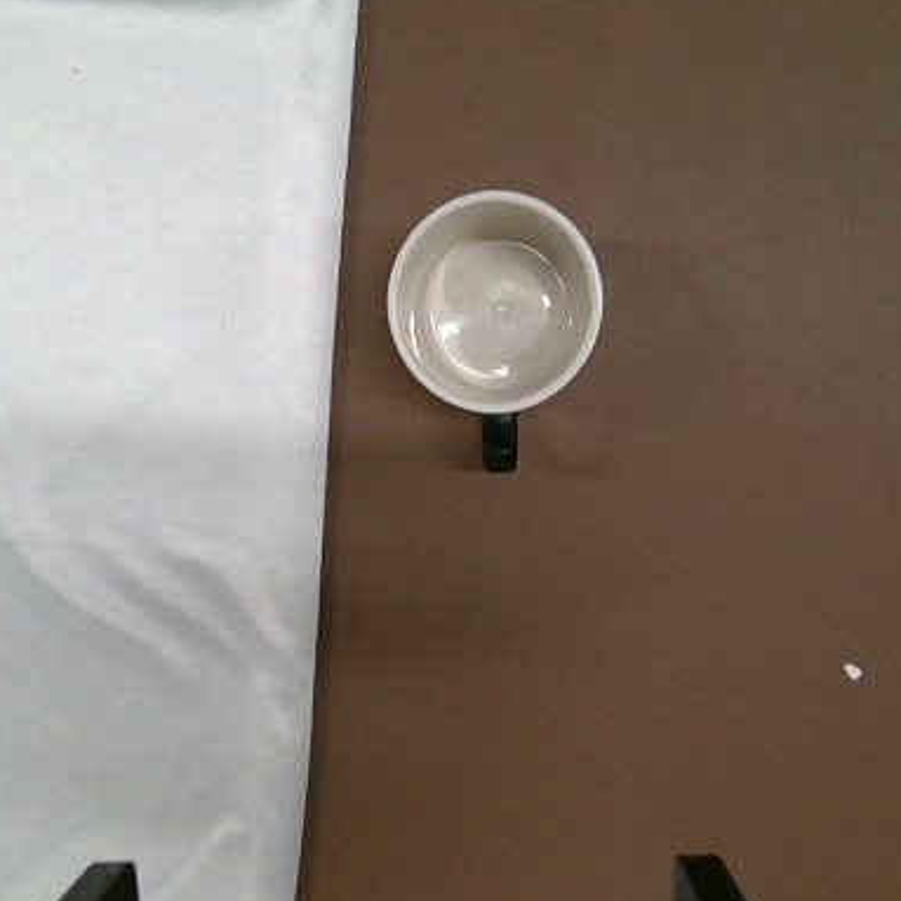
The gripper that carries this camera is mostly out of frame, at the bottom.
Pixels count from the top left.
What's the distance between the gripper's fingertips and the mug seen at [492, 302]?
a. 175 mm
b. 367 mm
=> b
